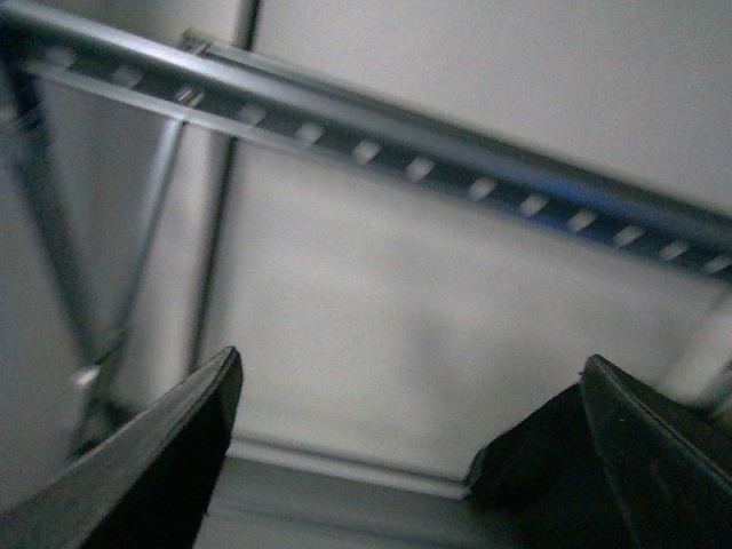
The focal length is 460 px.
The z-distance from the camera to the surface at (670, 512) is 7cm.
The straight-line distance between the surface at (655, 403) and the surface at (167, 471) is 8cm.
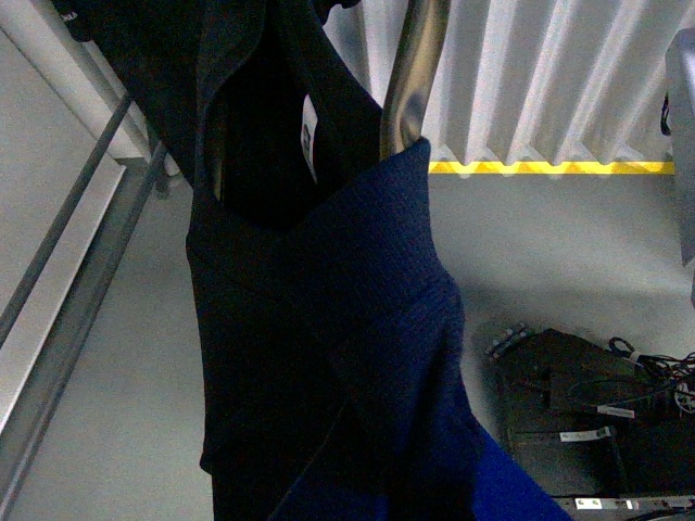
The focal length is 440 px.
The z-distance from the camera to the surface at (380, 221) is 6cm.
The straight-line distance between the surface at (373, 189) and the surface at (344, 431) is 4cm.
